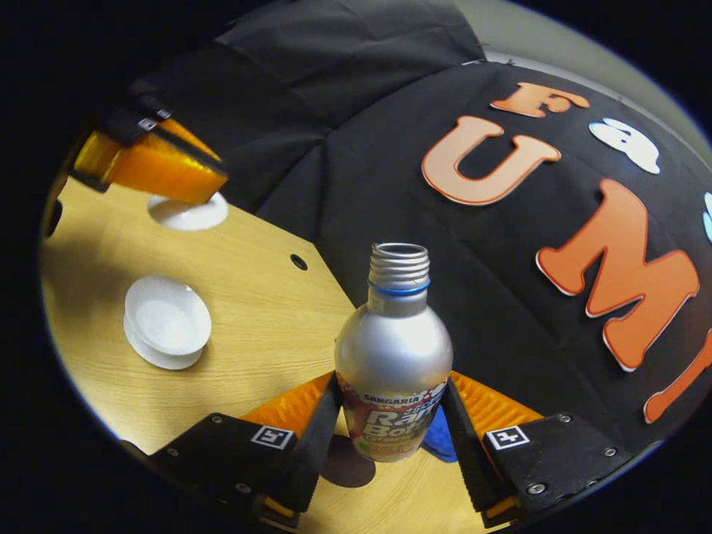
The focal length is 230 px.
### How much more distant than point <316, 397> is point <378, 139>? (in inches)
16.8

### How far from the camera would you say point <456, 431> is? (in inches)
2.8

### Please verify whether the lens is less than 10 inches from point <287, 155>. Return a boolean.
false

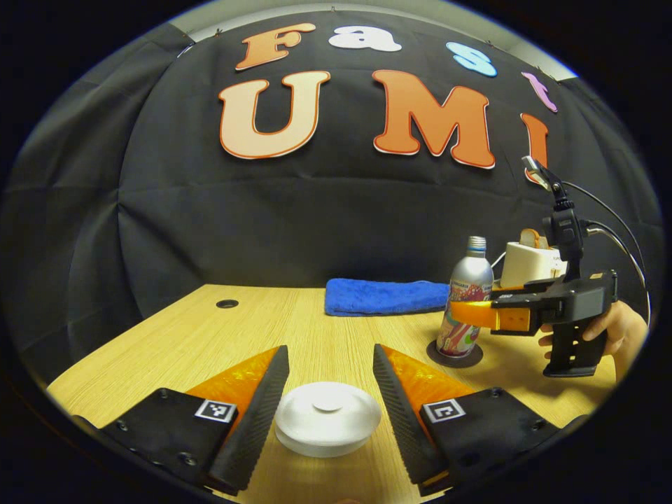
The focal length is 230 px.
### How much more distant than point <297, 423> is point <426, 199>? (in inches)
16.4

### How far from the camera would you say point <159, 309> is? (in inches)
22.8

### Please verify whether the lens is less than 6 inches from point <337, 344>. Return a boolean.
false

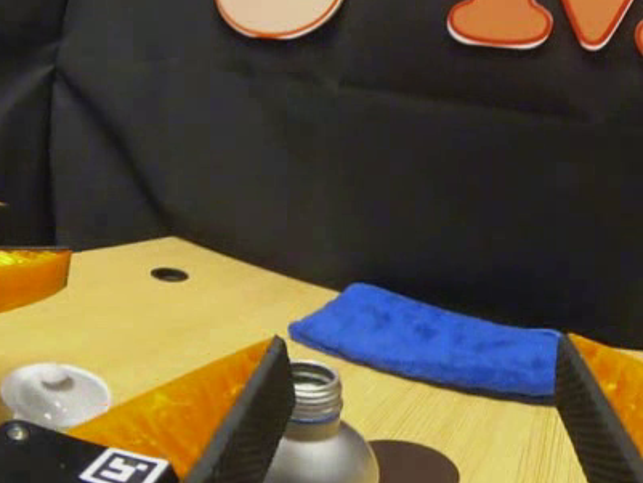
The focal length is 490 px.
### How far from the camera would you say point <441, 159> is? (in inches)
18.9

### Please verify whether the lens is less than 8 inches from point <603, 114>. Return a boolean.
false

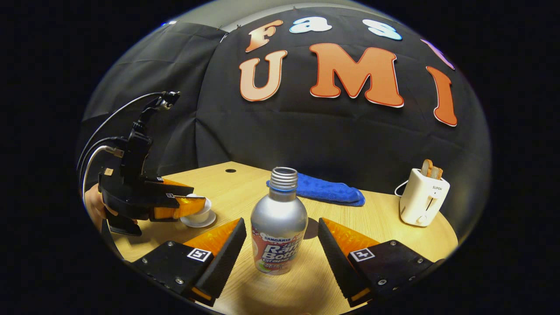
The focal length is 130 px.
### How far from the camera would you say point <213, 137> is? (in inches)
24.5

### Please verify whether the lens is less than 1.7 inches from point <283, 190>. Return a boolean.
false

